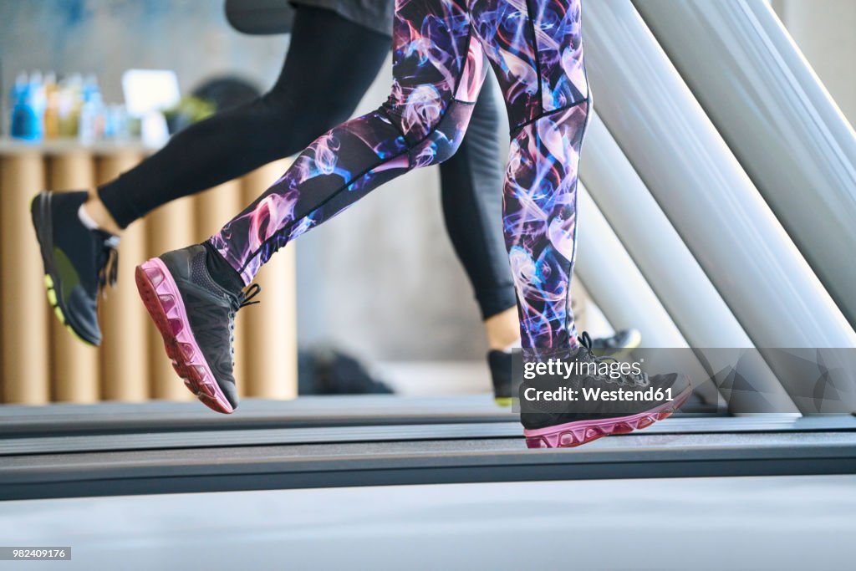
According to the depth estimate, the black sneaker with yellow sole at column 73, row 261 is 2.23m from the camera.
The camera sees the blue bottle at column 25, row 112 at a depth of 3.84m.
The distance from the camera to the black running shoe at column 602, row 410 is 1.86m.
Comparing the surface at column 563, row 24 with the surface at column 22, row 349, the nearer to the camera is the surface at column 563, row 24.
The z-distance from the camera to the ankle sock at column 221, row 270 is 1.84m.
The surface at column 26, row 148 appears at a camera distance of 3.77m.
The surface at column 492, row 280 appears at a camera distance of 2.37m.
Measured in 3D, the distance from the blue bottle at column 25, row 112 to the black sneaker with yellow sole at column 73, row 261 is 1.79m.
